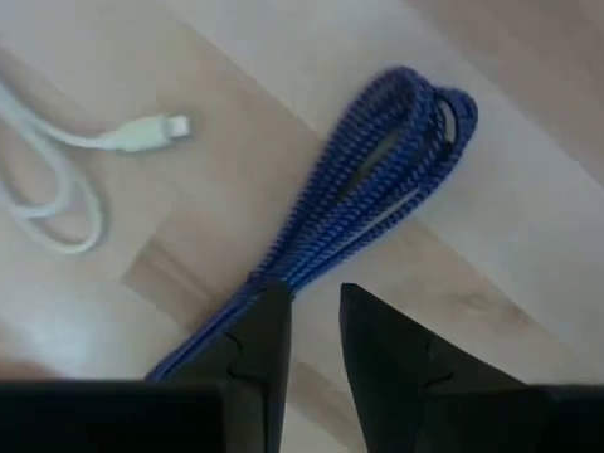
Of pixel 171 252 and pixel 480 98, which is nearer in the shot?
pixel 480 98

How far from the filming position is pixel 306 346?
5.99 inches

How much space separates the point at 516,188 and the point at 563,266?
0.031 meters

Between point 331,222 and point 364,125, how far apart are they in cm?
3.1

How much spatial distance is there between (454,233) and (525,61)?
0.053 meters

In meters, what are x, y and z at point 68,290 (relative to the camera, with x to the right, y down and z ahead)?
(-0.090, 0.025, 0.153)

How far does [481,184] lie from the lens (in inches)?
5.10

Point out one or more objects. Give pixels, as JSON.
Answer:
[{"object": "blue-purple braided cable", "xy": [378, 170]}]

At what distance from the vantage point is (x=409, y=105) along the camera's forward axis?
11.8cm

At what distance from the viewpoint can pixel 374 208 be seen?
0.127 metres

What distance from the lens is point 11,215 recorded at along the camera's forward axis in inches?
5.73

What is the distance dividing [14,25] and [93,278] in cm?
8.8

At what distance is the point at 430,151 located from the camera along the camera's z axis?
0.122 meters

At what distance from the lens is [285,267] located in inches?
5.35

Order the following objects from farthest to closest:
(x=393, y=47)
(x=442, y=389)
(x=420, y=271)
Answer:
(x=420, y=271)
(x=393, y=47)
(x=442, y=389)

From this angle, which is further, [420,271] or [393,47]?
[420,271]

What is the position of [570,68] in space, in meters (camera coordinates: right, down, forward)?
(0.075, -0.044, 0.118)

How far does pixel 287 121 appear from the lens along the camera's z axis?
128 mm
